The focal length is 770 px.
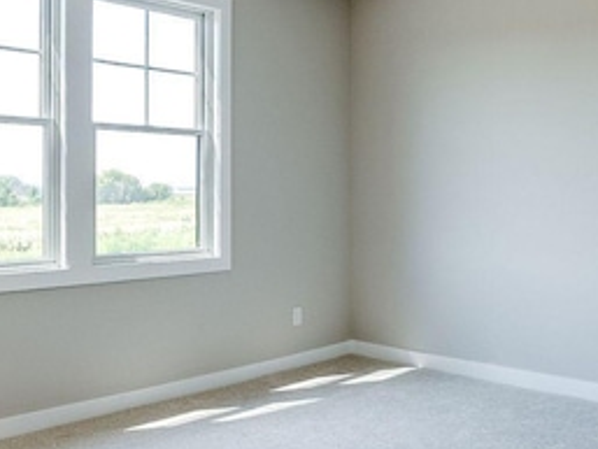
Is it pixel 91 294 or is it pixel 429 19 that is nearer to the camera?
pixel 91 294

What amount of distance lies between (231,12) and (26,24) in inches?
51.3

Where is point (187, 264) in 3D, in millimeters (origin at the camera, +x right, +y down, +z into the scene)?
(-652, 226, 4524)

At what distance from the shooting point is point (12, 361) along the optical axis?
3.80 metres

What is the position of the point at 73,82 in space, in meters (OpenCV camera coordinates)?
(-1.17, -0.74, 3.97)

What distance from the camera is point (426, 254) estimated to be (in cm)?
514

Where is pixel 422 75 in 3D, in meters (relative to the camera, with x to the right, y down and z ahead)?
(0.83, -1.01, 5.09)

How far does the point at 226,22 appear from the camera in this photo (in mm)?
4685

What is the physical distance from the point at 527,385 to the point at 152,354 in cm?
222

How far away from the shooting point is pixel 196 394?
14.9ft

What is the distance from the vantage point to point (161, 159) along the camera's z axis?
4507mm

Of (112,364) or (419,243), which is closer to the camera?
(112,364)

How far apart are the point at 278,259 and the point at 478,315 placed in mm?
1338

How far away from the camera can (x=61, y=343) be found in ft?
13.1

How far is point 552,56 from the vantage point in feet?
14.6

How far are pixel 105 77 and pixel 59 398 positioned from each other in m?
1.72

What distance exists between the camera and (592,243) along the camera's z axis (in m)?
4.33

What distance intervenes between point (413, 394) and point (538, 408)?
71cm

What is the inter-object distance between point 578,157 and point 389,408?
70.3 inches

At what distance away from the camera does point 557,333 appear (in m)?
4.50
